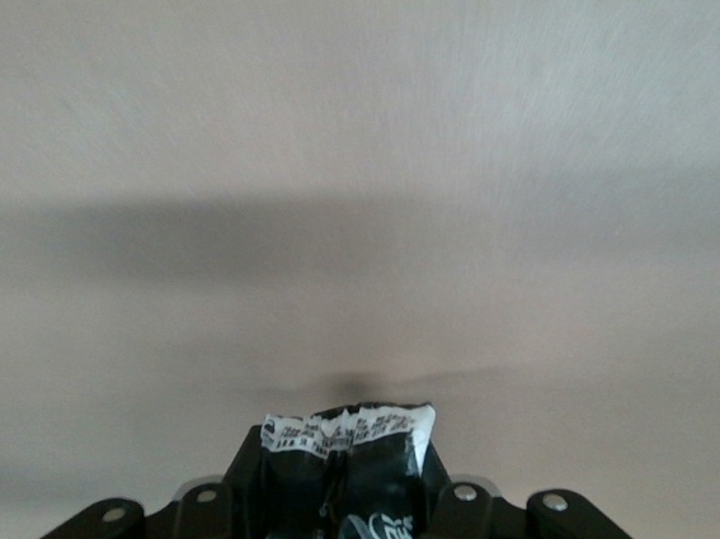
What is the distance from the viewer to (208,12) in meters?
0.16

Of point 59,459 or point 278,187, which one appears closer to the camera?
point 278,187

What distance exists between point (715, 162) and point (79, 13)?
217 millimetres

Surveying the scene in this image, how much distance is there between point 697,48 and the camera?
0.507 ft

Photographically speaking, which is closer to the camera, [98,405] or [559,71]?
[559,71]

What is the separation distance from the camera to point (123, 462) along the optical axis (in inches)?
7.77

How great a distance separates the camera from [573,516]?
102mm

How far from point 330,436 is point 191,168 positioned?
0.10m

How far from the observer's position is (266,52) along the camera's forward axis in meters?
0.16

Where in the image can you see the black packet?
[342,472]

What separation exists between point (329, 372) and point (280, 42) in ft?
0.38

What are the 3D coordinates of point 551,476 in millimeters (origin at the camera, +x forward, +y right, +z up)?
(191, 76, -82)

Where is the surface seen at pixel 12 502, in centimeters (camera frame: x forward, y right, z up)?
(20.3, -14.3, -9.6)

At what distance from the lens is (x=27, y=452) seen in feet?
0.65

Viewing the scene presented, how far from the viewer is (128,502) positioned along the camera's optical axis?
113 mm

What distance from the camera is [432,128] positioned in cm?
16.4

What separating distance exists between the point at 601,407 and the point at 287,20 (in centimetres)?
17.8

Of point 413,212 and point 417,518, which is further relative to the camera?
point 413,212
